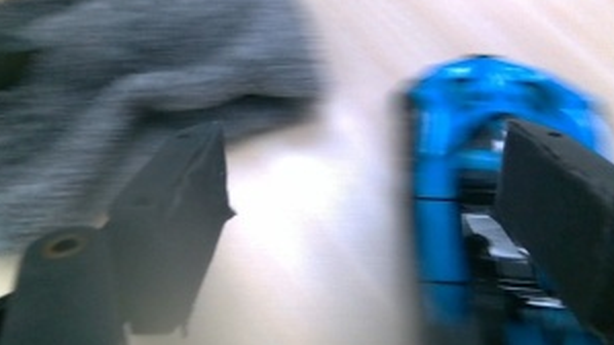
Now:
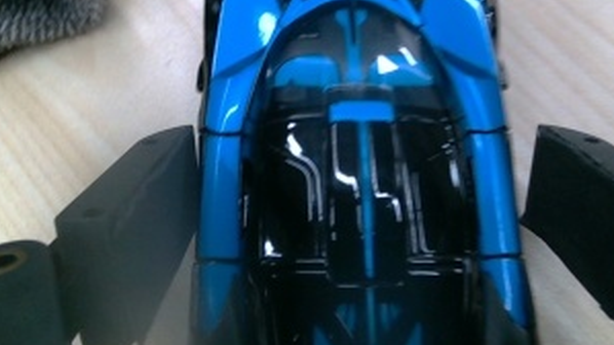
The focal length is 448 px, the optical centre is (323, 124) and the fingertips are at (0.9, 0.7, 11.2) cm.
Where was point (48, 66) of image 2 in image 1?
[279, 144]
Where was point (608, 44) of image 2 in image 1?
out of view
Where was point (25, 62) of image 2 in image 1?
[264, 141]
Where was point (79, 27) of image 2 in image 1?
[300, 119]
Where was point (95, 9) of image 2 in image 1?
[315, 108]
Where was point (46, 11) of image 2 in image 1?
[283, 109]
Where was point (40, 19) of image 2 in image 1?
[279, 114]
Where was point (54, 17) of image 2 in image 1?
[288, 113]
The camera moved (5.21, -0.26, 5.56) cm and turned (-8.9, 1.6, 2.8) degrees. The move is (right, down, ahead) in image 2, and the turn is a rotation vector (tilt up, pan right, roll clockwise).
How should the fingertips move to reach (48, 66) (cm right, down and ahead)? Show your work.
Same point in image 1: (279, 144)
Lens distortion: small
With the camera's turn undone = (279, 144) rotated by (8.9, -1.6, -2.8) degrees = (265, 77)
Parallax in x = 265 − 48 = 217 px
Pixels from centre = 265 − 323 = -58 px
Depth = (focal length × move right − pixels from centre × move ahead) ÷ parallax = (448 × 5.21 − (-58) × 5.56) ÷ 217 = (2334.08 − (-322.48)) ÷ 217 = 2656.56 ÷ 217 = 12.2 cm
Right of the camera = (x − centre x) × depth ÷ focal length = (48 − 323) × 12.2 ÷ 448 = -7.5 cm
Down from the camera = (y − centre y) × depth ÷ focal length = (66 − 124) × 12.2 ÷ 448 = -1.6 cm
From the fingertips = (right, down, depth) − fingertips = (-7.5, -1.6, 12.2) − (0.9, 0.7, 11.2) = (-8.4, -2.3, 1.0) cm
Between the fingers? no
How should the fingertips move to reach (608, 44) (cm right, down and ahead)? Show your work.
Same point in image 1: out of view, so can't triangulate
Estimated depth ≈ 12.6 cm
Right of the camera = (x − centre x) × depth ÷ focal length = (608 − 323) × 12.6 ÷ 448 = 8.0 cm
Down from the camera = (y − centre y) × depth ÷ focal length = (44 − 124) × 12.6 ÷ 448 = -2.2 cm
From the fingertips = (right, down, depth) − fingertips = (8.0, -2.2, 12.6) − (0.9, 0.7, 11.2) = (7.1, -2.9, 1.4) cm
Between the fingers? no
